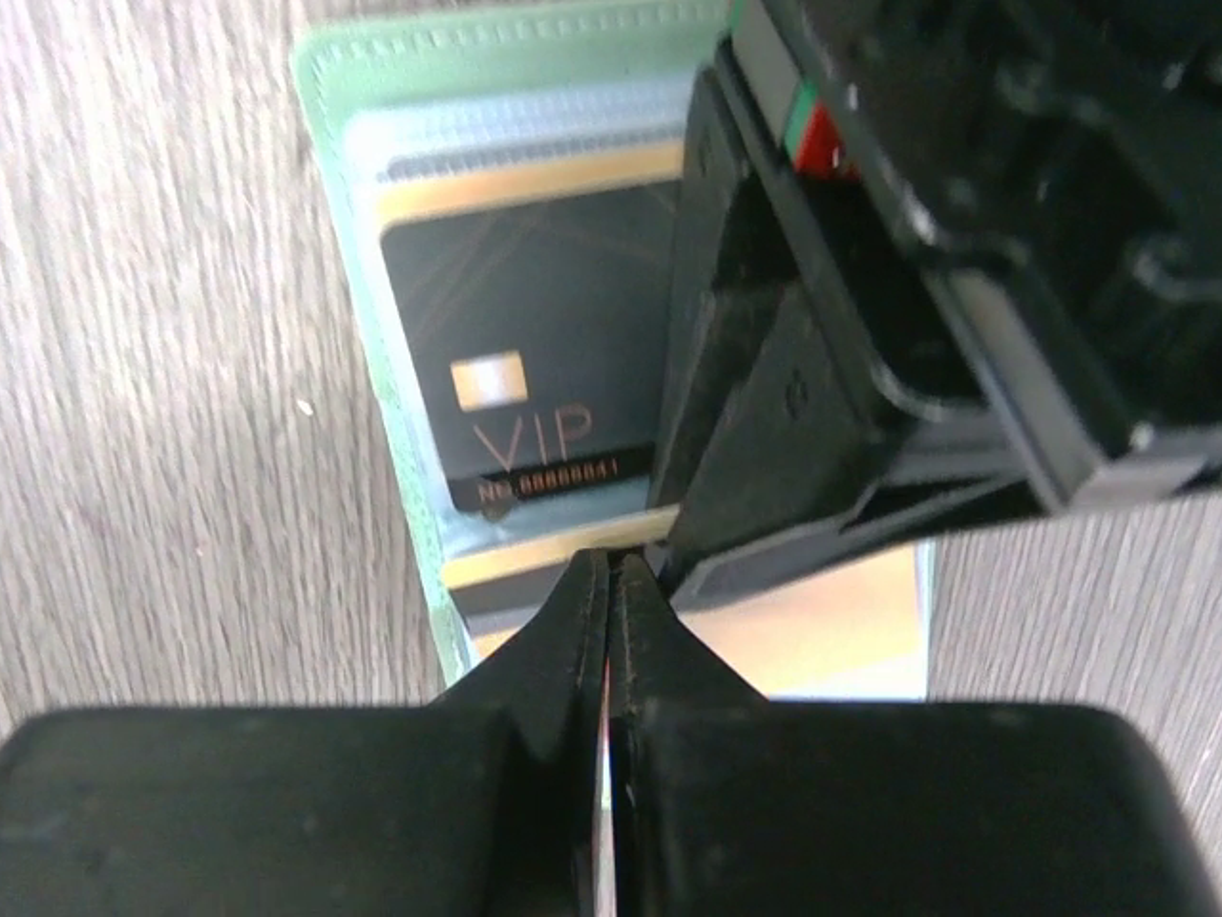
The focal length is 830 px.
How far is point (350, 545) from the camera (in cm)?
15.5
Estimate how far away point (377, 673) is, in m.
0.166
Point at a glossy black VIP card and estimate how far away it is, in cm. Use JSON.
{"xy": [527, 281], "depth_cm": 12.4}
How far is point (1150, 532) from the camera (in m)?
0.188
